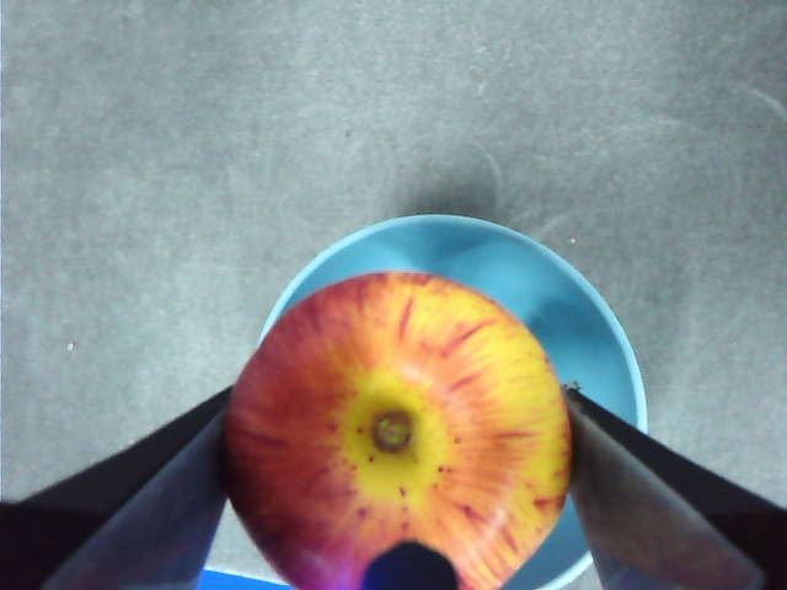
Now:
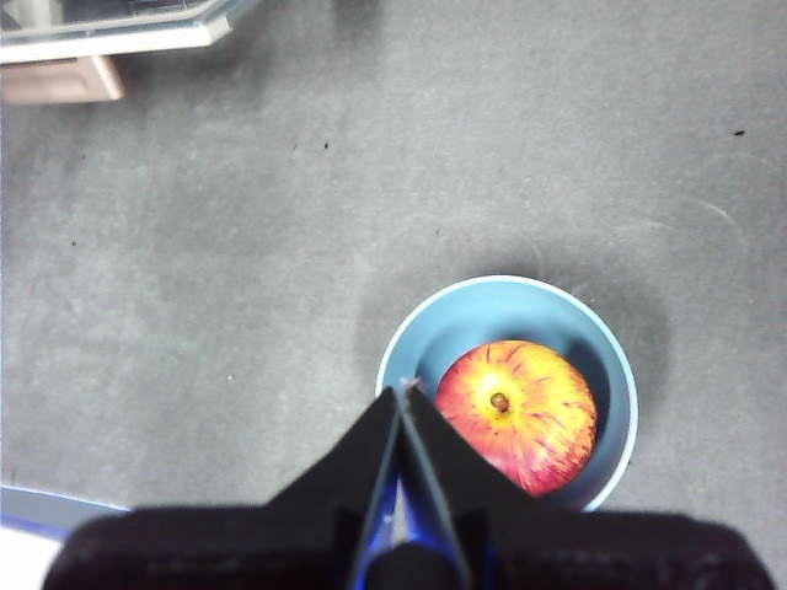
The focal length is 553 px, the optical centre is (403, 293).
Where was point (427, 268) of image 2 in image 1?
[335, 190]
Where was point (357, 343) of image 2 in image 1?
[240, 300]
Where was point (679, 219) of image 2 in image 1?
[709, 113]
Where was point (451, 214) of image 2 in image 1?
[369, 106]
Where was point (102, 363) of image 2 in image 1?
out of view
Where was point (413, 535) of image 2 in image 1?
on the gripper
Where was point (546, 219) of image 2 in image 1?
[509, 114]
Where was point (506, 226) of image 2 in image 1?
[449, 125]
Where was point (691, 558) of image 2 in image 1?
on the gripper
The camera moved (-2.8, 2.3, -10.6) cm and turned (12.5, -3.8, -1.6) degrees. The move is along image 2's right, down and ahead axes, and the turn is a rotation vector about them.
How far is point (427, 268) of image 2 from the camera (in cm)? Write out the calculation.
Same point in image 1: (335, 190)
Lens distortion: small
Without the rotation = (335, 190) rotated by (-12.5, 3.8, 1.6) degrees = (374, 311)
Disparity in x = 374 - 427 = -53 px
Pixels from centre = 374 - 403 = -29 px
Depth = (focal length * move right - pixels from centre * move ahead) / disparity = (553 * (-2.8) - (-29) * (-10.6)) / (-53) = (-1548.4 - 307.4) / (-53) = -1855.8 / (-53) = 35.0 cm
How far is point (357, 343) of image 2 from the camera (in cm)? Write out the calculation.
Same point in image 1: (240, 300)
Lens distortion: small
Without the rotation = (240, 300) rotated by (-12.5, 3.8, 1.6) degrees = (274, 418)
Disparity in x = 274 - 357 = -83 px
Pixels from centre = 274 - 403 = -129 px
Depth = (focal length * move right - pixels from centre * move ahead) / disparity = (553 * (-2.8) - (-129) * (-10.6)) / (-83) = (-1548.4 - 1367.4) / (-83) = -2915.8 / (-83) = 35.1 cm
